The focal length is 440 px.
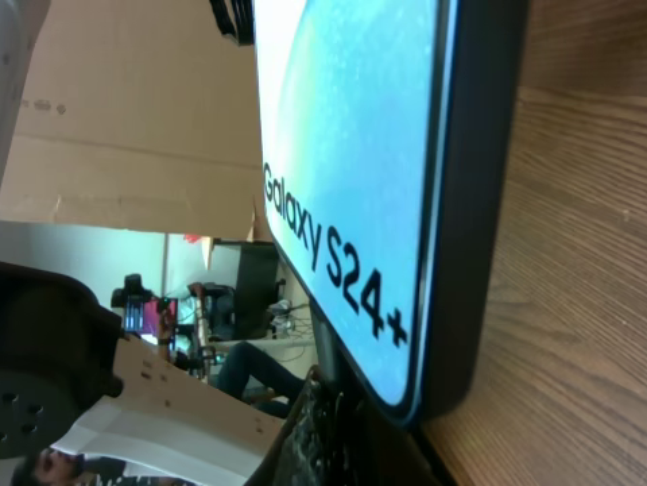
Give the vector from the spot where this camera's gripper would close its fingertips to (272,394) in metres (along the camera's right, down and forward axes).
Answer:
(-0.186, 0.513, 1.503)

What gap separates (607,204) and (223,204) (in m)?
0.666

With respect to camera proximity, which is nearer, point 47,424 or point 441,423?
point 47,424

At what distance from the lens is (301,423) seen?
70 mm

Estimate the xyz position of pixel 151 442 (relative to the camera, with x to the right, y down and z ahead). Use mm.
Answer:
(-112, 130, 293)

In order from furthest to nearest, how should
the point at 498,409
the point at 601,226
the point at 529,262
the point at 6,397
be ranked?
the point at 498,409
the point at 529,262
the point at 601,226
the point at 6,397

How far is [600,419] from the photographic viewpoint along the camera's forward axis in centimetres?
27.8

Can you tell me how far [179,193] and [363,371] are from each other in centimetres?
79.3

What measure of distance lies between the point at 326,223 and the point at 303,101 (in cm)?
2.1

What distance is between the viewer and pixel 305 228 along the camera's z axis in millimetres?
75

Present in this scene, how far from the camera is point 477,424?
39.1cm

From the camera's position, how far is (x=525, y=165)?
0.358 meters

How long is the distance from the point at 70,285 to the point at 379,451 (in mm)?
279

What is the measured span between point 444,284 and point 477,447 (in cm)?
41.2

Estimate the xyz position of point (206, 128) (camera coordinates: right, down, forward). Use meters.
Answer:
(-0.200, -0.198, 0.773)

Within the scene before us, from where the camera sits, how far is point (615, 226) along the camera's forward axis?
0.911ft

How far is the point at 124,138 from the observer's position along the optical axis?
741 mm

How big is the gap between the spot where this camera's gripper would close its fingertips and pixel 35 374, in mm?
203

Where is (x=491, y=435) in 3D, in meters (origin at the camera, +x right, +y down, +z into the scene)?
(0.147, 0.169, 0.373)

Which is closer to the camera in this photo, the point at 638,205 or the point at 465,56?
the point at 465,56

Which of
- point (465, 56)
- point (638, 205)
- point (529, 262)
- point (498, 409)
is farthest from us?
point (498, 409)

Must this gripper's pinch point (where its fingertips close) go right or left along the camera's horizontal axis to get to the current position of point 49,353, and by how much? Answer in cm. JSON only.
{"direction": "left", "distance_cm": 14.9}

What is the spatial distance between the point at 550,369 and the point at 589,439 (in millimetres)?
53

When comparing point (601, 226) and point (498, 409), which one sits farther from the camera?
point (498, 409)

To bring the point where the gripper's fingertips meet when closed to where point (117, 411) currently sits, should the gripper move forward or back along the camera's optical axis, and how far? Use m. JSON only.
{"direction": "forward", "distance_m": 0.177}

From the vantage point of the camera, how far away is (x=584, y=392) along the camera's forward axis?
291 millimetres

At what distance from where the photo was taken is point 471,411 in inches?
15.75
